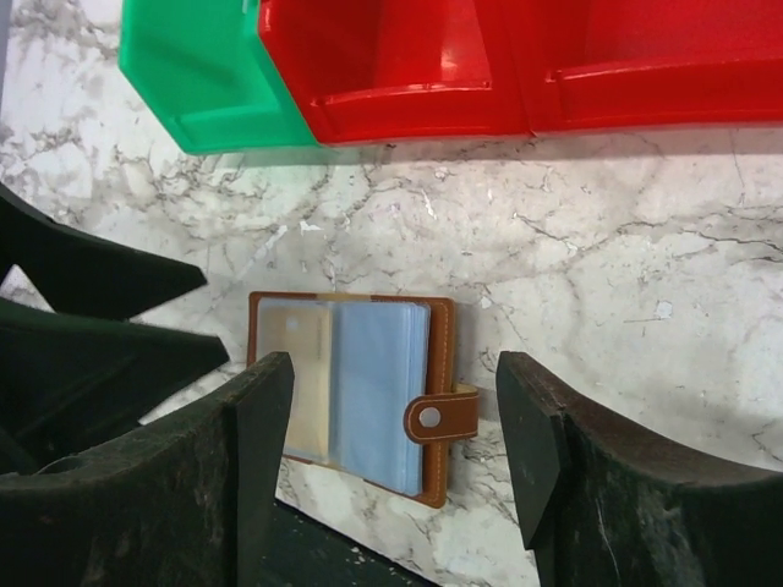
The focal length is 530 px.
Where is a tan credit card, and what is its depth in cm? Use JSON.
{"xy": [295, 329], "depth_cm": 31.8}
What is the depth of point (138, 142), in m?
0.435
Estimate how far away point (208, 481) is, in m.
0.088
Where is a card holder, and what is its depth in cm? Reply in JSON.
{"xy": [382, 412], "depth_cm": 27.5}
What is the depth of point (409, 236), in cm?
29.2
